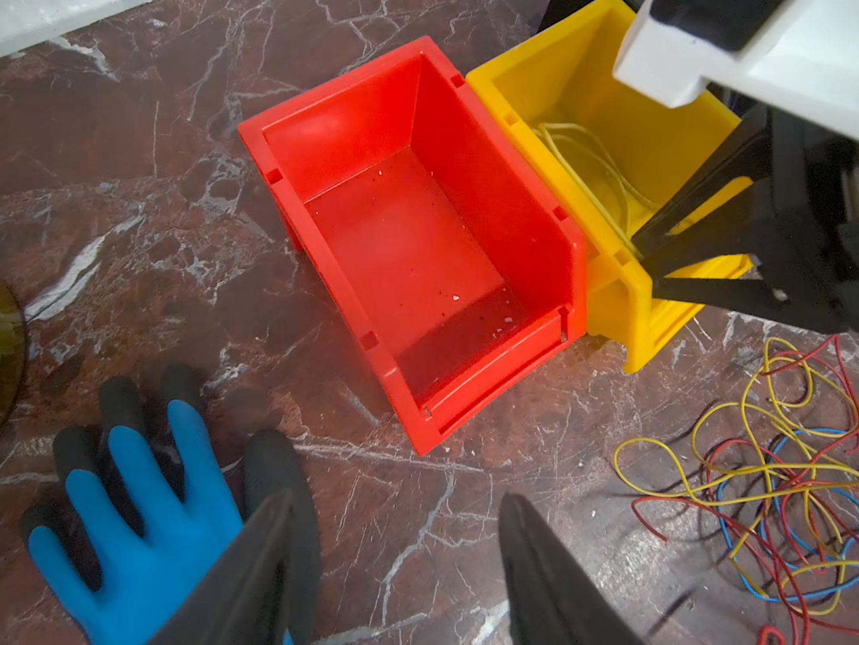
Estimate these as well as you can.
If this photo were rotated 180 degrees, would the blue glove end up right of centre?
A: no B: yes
B: yes
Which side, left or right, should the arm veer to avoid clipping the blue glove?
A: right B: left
A: right
